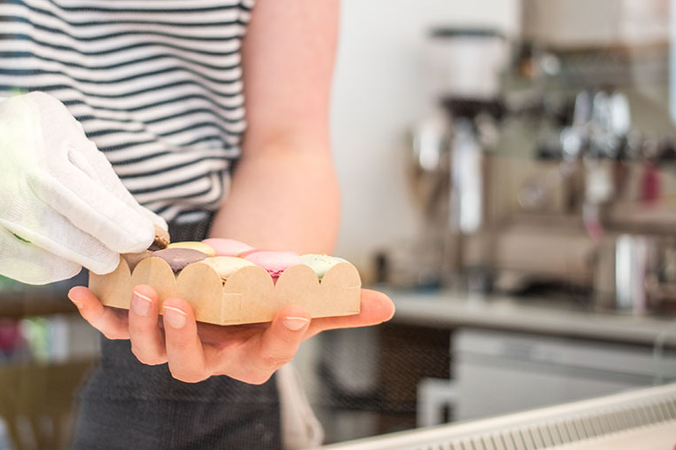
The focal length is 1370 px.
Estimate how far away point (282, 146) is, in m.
1.080
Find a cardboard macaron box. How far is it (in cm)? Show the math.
Position in the image: (233, 281)
Opposite edges: (91, 274), (359, 288)
Size in the image = √((359 − 91)² + (288 − 274)²) = 268 px
True size ≈ 16.7 cm
Distance = focal length × true size ÷ size in the image = 1370 × 16.7 ÷ 268 = 85.4 cm
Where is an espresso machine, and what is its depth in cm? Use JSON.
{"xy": [563, 177], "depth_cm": 292.1}
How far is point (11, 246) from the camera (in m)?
0.853
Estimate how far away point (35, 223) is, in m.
0.836
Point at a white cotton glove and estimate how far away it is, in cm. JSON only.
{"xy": [30, 192], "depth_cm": 82.9}
